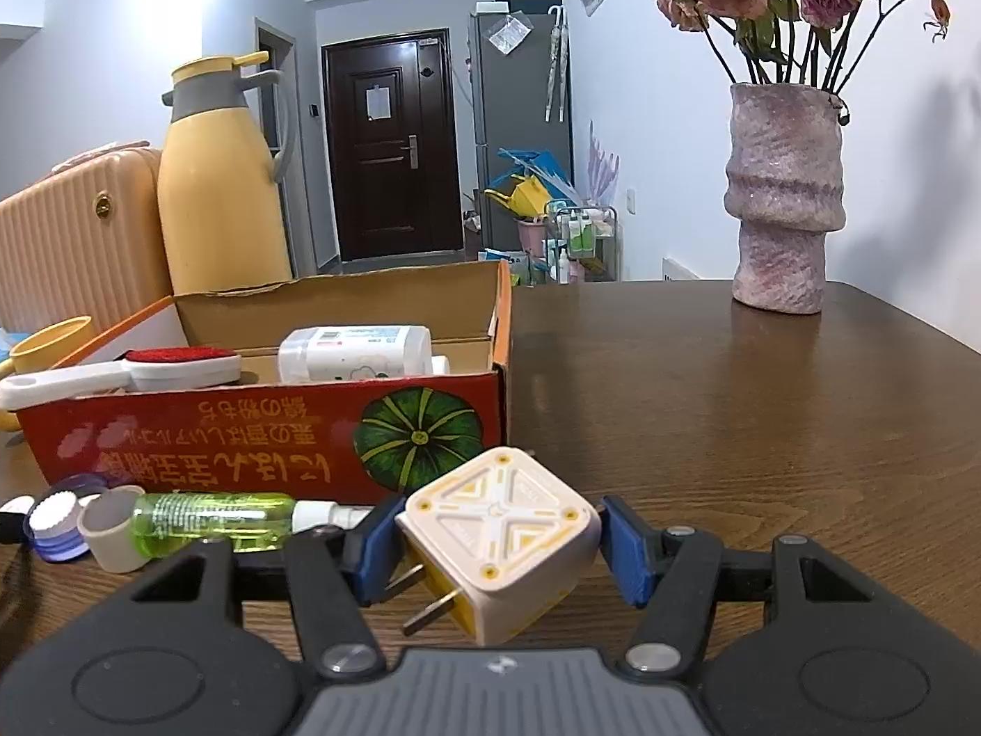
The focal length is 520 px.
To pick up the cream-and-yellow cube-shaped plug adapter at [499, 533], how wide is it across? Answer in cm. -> 4.1cm.
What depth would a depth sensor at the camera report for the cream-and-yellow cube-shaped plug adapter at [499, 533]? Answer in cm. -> 11.6cm.
